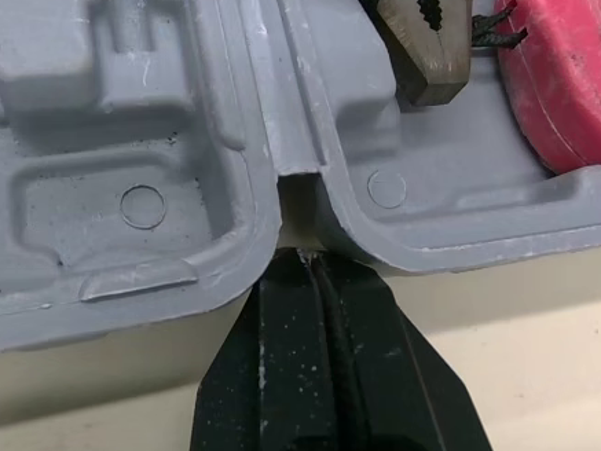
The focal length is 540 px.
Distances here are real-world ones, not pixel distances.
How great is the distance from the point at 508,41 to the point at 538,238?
0.046m

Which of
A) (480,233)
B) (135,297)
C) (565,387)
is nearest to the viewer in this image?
(135,297)

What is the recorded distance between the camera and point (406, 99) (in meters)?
0.105

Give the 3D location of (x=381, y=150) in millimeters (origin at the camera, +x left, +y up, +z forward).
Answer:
(-16, 15, 107)

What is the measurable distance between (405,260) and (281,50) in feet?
0.133

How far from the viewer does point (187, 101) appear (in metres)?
0.091

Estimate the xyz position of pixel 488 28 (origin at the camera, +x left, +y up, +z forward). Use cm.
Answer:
(-4.0, 4.2, 11.6)

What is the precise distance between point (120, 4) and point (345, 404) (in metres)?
0.075

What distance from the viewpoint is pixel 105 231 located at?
91mm

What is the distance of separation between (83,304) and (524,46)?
99mm

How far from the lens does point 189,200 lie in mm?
95

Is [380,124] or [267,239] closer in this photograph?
[267,239]

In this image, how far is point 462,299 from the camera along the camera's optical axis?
112 mm

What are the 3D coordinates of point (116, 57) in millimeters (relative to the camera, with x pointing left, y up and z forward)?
(31, 29, 89)

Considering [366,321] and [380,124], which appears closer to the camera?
[366,321]

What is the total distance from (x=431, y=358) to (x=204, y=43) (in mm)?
60

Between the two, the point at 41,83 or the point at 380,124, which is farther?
the point at 380,124

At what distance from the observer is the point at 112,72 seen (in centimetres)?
8.8

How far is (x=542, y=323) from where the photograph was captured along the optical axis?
4.56 inches

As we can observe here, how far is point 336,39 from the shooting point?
9.6cm

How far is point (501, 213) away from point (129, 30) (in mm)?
72

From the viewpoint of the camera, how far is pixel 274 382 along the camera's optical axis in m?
0.063

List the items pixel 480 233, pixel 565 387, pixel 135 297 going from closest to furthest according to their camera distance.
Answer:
pixel 135 297
pixel 480 233
pixel 565 387
